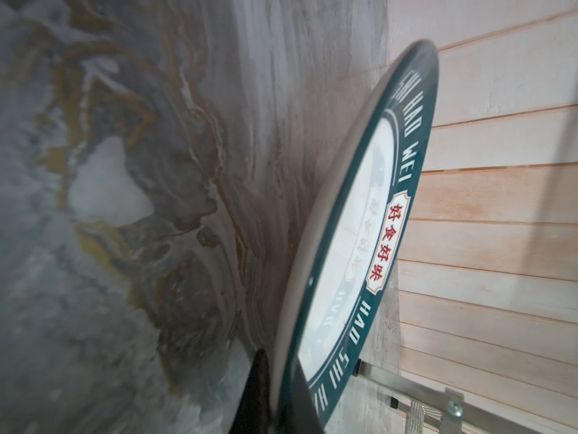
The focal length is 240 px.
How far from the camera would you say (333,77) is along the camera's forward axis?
0.160 m

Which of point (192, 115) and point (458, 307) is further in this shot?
point (458, 307)

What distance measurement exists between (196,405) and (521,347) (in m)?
0.474

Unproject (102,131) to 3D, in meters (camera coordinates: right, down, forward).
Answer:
(-0.047, -0.020, 0.059)

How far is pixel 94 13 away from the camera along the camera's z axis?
5.6 centimetres

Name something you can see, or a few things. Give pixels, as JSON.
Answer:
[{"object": "green-rimmed plate", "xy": [347, 233]}]

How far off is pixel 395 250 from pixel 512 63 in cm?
18.5

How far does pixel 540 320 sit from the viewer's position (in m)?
0.331

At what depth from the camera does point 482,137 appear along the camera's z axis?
26.1 cm

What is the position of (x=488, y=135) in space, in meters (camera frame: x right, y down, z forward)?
(0.203, -0.077, 0.258)

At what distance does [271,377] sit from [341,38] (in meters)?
0.188

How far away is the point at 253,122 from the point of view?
0.336ft

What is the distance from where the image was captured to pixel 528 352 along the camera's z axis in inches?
14.25

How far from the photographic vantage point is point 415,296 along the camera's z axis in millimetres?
403

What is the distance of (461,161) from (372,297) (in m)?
0.182

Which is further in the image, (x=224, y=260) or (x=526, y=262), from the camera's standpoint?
(x=526, y=262)

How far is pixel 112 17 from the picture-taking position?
5.9 centimetres

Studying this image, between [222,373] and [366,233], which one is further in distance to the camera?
[366,233]
